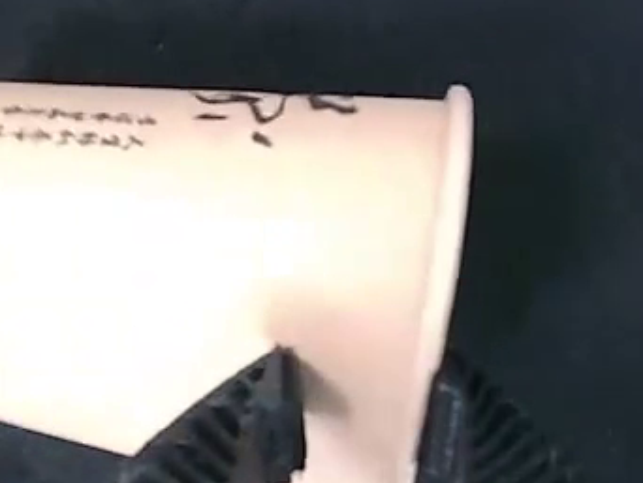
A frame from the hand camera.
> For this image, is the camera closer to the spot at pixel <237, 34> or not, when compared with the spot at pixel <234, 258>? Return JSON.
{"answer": false}
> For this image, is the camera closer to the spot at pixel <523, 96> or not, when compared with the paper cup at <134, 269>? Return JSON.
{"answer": false}
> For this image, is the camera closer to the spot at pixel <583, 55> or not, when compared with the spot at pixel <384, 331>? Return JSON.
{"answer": false}
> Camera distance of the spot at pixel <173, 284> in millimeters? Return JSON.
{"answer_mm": 131}
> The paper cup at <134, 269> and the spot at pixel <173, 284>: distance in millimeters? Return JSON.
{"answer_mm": 7}
